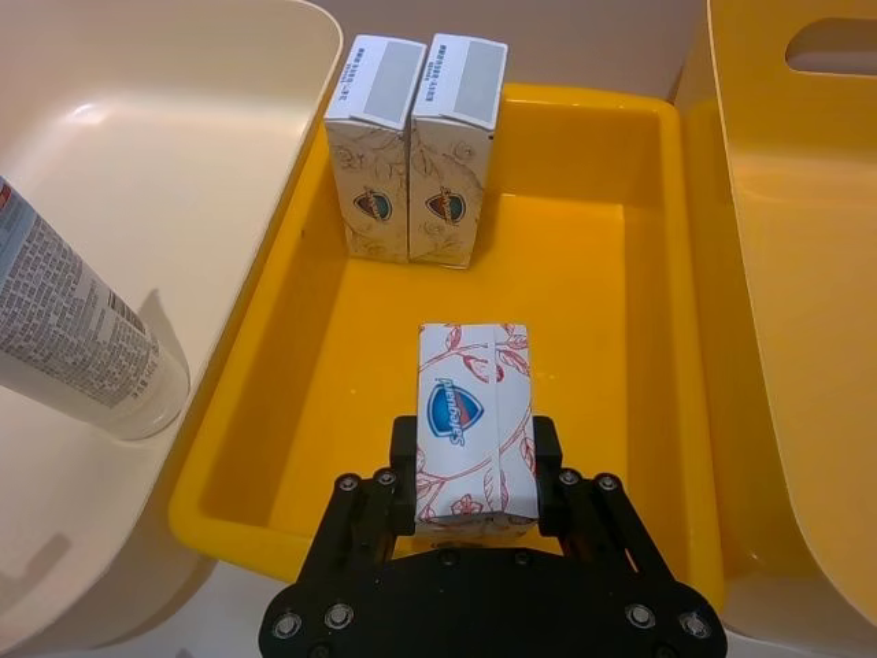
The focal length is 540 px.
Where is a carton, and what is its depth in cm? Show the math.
Position in the image: (473, 390)
Edge pixels: (476, 325), (476, 524)
Size in the image = 524 - 325 = 199 px
Physical size ≈ 5.7 cm
Depth = focal length * physical size / size in the image = 540 * 5.7 / 199 = 15.5 cm
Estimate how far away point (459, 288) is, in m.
0.302
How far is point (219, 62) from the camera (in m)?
0.357
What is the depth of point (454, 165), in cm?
23.8
